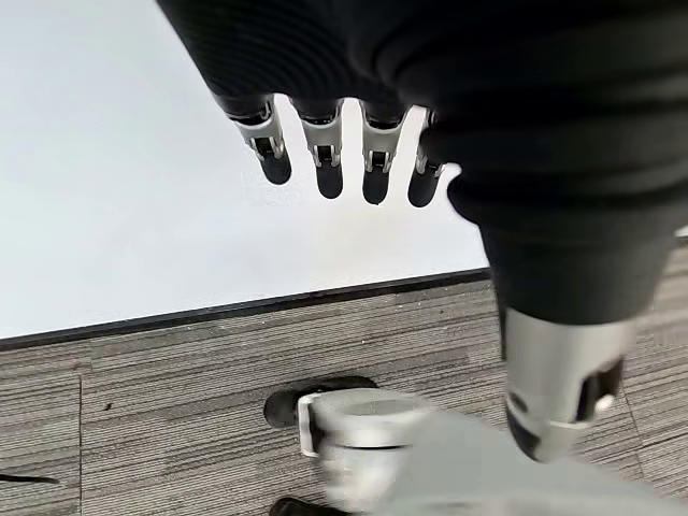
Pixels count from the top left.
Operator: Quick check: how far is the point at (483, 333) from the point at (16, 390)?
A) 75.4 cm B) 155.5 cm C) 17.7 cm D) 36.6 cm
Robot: A
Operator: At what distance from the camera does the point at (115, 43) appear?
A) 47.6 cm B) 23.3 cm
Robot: B
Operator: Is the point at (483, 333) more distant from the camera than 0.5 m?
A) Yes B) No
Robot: A
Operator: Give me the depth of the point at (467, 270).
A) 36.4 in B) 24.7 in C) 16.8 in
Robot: B
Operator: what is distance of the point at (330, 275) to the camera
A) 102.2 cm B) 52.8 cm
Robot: B
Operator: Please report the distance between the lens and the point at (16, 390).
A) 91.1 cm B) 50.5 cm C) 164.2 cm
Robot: B
